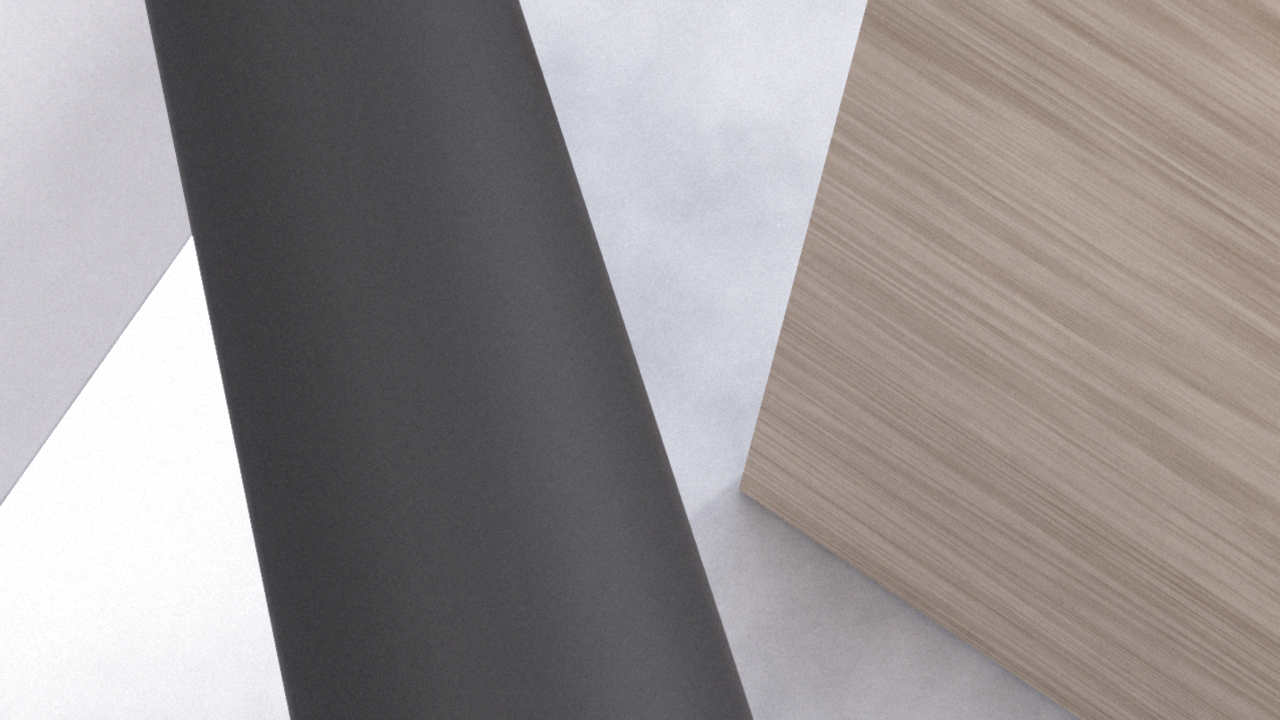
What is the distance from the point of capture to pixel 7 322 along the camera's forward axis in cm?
168.9

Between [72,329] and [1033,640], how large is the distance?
999 mm

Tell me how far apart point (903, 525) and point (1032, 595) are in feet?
0.178

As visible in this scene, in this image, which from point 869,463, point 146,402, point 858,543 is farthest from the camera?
point 146,402

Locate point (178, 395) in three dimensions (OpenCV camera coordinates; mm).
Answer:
(-191, 15, 975)

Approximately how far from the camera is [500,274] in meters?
0.297

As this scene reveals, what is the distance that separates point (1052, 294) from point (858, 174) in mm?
51

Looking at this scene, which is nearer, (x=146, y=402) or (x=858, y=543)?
(x=858, y=543)

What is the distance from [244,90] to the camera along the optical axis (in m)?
0.319

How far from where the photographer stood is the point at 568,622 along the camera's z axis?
0.267 metres

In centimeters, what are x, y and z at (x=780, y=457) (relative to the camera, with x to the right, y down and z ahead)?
(5.1, 3.5, 85.6)

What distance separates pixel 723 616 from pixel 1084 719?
0.149 m

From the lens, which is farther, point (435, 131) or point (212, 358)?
point (212, 358)

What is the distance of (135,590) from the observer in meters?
0.957

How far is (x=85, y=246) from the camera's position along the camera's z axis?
170.2cm

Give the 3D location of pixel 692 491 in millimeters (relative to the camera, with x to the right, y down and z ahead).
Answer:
(22, 54, 967)

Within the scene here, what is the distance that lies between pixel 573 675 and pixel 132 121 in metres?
1.520

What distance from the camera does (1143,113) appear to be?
410 millimetres

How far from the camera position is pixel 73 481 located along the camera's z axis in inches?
38.05

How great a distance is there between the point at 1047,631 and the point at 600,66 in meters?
0.324

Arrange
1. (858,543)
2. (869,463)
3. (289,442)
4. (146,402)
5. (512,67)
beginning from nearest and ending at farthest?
(289,442) < (512,67) < (869,463) < (858,543) < (146,402)

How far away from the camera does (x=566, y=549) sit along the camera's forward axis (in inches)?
10.77
